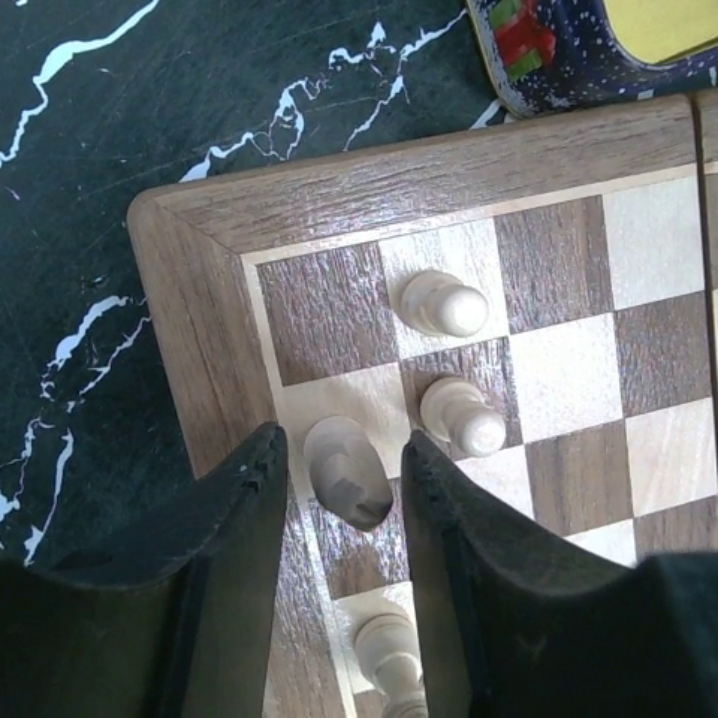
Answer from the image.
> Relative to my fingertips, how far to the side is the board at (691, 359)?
Roughly 97 mm right.
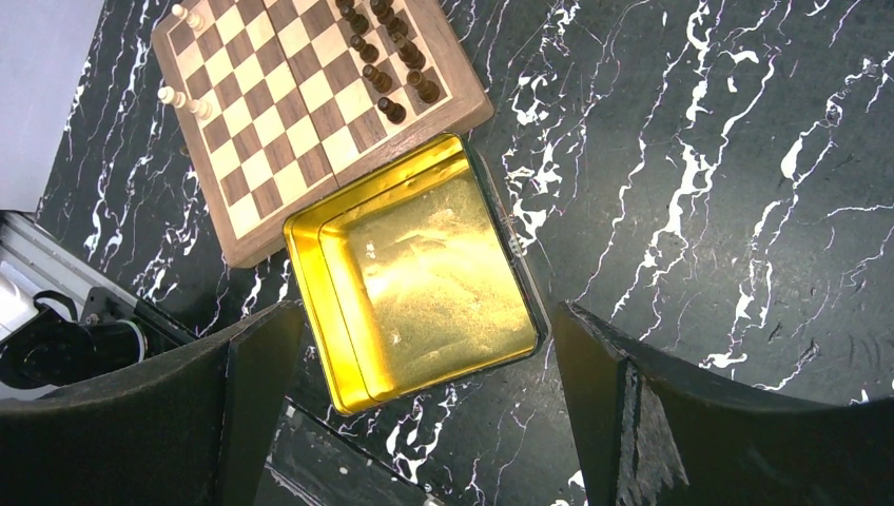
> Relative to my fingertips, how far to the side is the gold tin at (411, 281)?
Roughly 21 mm left.
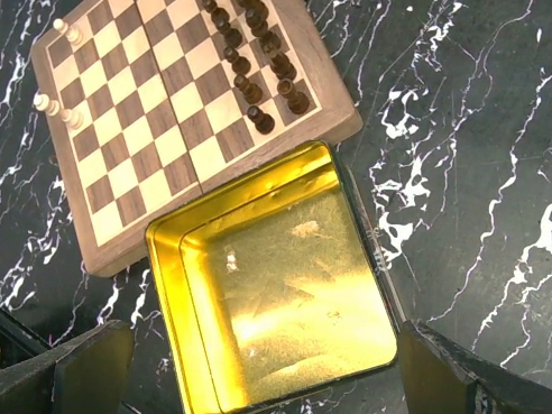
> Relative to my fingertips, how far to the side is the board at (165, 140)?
Roughly 99 mm left.
